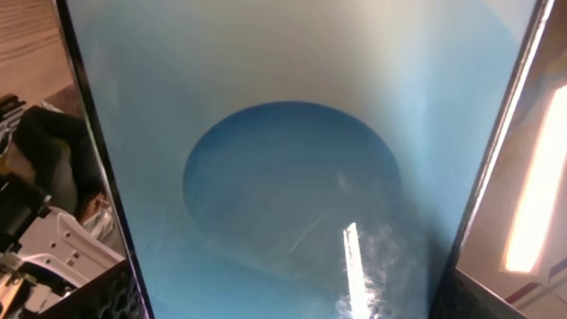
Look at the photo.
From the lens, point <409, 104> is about 7 cm away.
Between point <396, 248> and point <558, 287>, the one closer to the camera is point <396, 248>.
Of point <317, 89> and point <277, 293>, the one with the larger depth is point <277, 293>.
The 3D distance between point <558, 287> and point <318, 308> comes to 221 cm.
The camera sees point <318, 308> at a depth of 9 cm.
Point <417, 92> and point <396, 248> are 3 cm apart.
